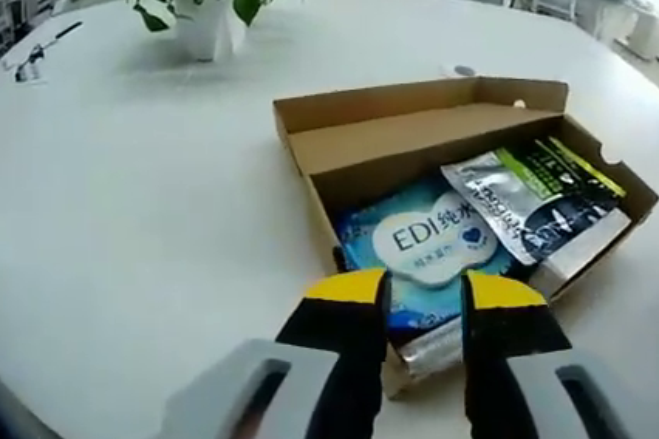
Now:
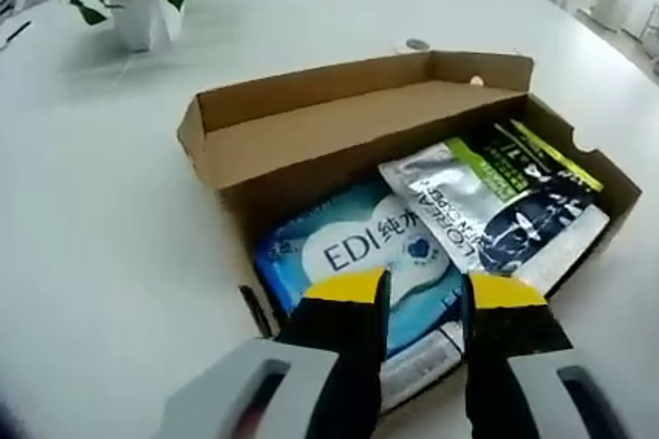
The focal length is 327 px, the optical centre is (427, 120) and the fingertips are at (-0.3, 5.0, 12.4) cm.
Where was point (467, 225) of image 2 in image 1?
[512, 217]
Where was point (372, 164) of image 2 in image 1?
[433, 166]
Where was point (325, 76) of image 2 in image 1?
[388, 93]
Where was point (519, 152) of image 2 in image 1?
[555, 162]
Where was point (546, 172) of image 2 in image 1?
[578, 179]
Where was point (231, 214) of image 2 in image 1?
[318, 197]
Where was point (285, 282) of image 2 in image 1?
[357, 260]
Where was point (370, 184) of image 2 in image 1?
[431, 183]
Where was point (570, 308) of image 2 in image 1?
[590, 301]
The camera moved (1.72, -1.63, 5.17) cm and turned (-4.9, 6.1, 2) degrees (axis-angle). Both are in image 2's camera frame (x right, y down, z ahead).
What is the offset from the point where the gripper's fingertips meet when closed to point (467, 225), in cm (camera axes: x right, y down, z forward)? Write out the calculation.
Same point in image 1: (512, 217)
Lens distortion: small
With the camera's turn undone = (512, 217) rotated by (4.9, -6.1, -2) degrees = (477, 183)
Disparity in y = 183 - 225 = -42 px
Pixels from centre = 183 - 120 = 63 px
Depth = (focal length * move down - pixels from centre * move ahead) / disparity = (327 * (-1.63) - 63 * 5.17) / (-42) = (-533.01 - 325.71) / (-42) = -858.72 / (-42) = 20.4 cm
Right of the camera: about 2.6 cm
Down from the camera: about 6.9 cm
From the fingertips = (right, down, depth) - fingertips = (2.6, 6.9, 20.4) - (-0.3, 5.0, 12.4) = (2.9, 1.9, 8.0) cm
Between the fingers? no
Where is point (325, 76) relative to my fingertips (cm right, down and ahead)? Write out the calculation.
Same point in image 1: (388, 93)
Lens distortion: too large to triangulate
Depth by eye: about 34.6 cm
Right of the camera: about -11.2 cm
Down from the camera: about -4.9 cm
From the fingertips = (right, down, depth) - fingertips = (-11.2, -4.9, 34.6) - (-0.3, 5.0, 12.4) = (-10.9, -9.9, 22.2) cm
Between the fingers? no
